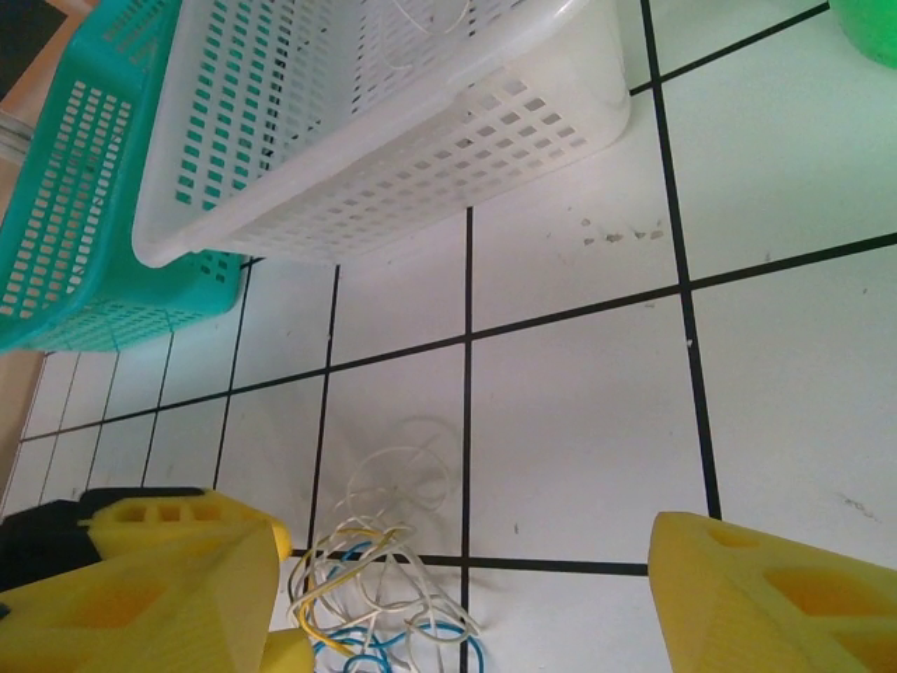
Does moving the teal basket located at (79, 293) to the image centre require increasing its x-coordinate?
=> Yes.
To protect a centred gripper from the teal basket located at (79, 293), on which side should a bumper pad go, left or right?
=> Left.
